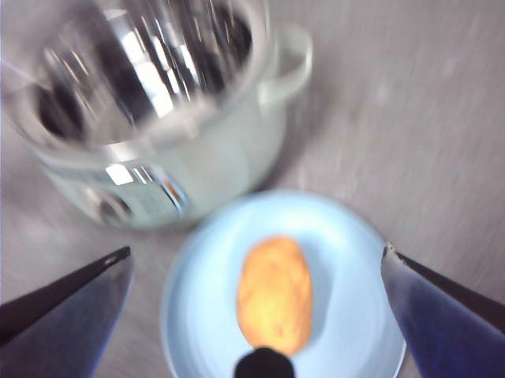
The correct sideways move for the gripper to avoid the potato at 274,301 is to the left.
The horizontal direction the potato at 274,301 must move in the image to reach the plate at 357,340 is right.
Gripper direction (vertical, image) to get away from the plate at 357,340: up.
